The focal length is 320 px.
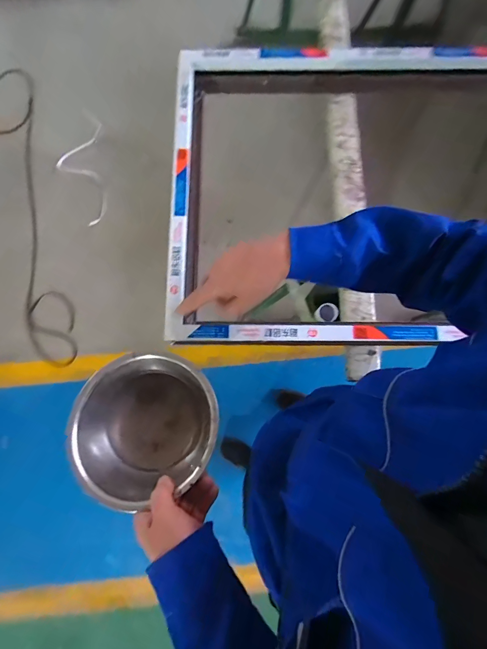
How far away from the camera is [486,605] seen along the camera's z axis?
14.4 cm

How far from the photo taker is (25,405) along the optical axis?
1.95 meters

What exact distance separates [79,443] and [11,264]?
218.5cm

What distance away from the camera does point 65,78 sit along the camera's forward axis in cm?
166.1

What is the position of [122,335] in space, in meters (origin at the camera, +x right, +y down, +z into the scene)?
(-0.566, 0.053, 1.493)

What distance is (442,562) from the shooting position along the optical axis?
167 millimetres

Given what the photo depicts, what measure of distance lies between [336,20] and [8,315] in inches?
93.53

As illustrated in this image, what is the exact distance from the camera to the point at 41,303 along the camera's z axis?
141.9 cm

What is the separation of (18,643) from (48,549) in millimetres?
468

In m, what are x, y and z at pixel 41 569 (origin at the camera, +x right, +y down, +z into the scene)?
(-1.019, 1.238, 1.607)

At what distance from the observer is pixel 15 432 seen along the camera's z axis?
1893 millimetres

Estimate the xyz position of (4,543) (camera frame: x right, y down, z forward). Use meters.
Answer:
(-1.213, 1.113, 1.617)

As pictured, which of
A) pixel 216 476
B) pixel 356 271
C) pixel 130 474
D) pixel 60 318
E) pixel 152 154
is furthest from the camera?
pixel 152 154

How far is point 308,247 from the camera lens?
378 millimetres

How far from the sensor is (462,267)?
33.1 cm

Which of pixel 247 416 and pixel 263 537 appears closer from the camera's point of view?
pixel 263 537

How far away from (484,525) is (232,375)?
1191mm

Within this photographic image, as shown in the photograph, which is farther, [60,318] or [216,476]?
[60,318]

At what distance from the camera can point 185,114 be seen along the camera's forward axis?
678 millimetres

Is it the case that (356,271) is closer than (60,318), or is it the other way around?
(356,271)

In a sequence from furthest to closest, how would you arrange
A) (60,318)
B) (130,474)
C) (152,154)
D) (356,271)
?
1. (152,154)
2. (60,318)
3. (130,474)
4. (356,271)

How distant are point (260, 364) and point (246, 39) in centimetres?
176.5

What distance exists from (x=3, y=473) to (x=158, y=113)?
7.313ft
